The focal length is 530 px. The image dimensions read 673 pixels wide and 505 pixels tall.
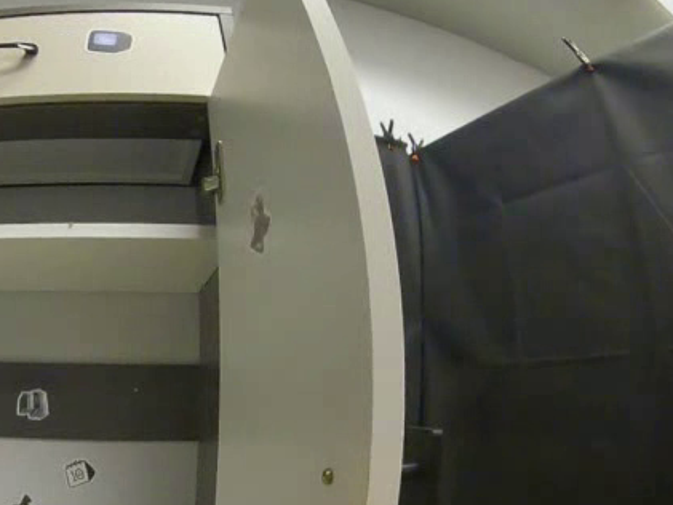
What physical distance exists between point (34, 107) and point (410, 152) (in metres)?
1.153

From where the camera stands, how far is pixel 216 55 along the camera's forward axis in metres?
0.511

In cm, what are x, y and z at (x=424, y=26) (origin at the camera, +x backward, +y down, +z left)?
(-276.1, -147.5, -67.5)

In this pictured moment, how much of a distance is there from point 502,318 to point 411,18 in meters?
2.418

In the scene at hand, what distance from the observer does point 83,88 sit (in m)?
0.428

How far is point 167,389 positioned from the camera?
0.622m

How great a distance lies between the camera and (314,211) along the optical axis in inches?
9.73

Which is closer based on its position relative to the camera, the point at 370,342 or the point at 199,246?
the point at 370,342

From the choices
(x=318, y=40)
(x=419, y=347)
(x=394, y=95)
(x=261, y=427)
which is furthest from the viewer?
(x=394, y=95)

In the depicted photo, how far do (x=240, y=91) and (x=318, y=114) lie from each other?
159mm

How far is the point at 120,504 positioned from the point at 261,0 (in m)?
0.653

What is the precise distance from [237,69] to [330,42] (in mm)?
164

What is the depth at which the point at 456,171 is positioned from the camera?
1.279m

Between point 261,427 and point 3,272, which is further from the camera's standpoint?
point 3,272

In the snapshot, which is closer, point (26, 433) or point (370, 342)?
point (370, 342)

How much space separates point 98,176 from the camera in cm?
61.3

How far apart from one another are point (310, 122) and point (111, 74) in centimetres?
30.6

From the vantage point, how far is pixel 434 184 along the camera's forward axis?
133.5cm

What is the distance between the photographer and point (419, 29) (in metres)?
2.716

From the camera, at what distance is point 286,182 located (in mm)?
283

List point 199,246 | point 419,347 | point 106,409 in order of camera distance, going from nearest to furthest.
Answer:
point 199,246 < point 106,409 < point 419,347

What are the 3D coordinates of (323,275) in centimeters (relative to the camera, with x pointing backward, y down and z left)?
(-23.3, 1.2, 0.6)

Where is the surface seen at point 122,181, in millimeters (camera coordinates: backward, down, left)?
(-645, -115, 279)
